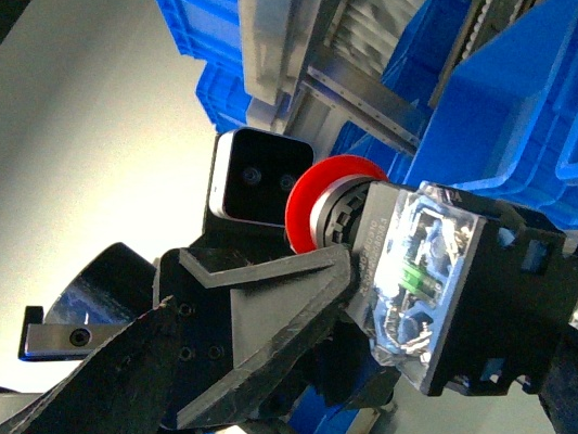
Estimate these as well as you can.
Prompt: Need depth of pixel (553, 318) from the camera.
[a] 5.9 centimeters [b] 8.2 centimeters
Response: b

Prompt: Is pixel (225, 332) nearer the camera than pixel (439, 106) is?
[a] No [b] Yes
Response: b

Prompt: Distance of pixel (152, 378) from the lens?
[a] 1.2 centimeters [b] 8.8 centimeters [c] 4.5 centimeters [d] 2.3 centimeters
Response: b

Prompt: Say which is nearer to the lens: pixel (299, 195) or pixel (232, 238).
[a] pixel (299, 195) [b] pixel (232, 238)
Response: a

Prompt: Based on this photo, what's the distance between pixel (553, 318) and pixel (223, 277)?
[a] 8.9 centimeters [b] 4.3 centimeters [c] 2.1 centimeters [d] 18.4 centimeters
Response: a

